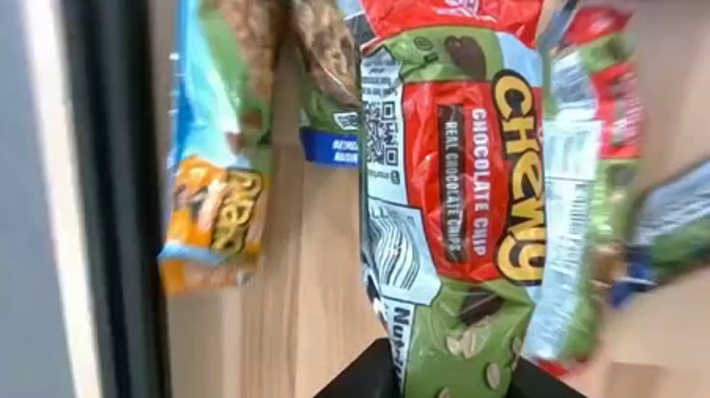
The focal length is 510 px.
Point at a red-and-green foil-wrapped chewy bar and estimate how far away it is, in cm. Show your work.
Pixel: (458, 268)
Opposite edges: (364, 267), (542, 267)
Size in the image = 542 - 364 = 178 px
Actual size ≈ 2.9 cm
Distance from the camera = focal length * actual size / size in the image = 510 * 2.9 / 178 = 8.3 cm
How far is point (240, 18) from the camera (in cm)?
14.8
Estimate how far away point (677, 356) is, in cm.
21.2
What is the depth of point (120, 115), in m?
0.165
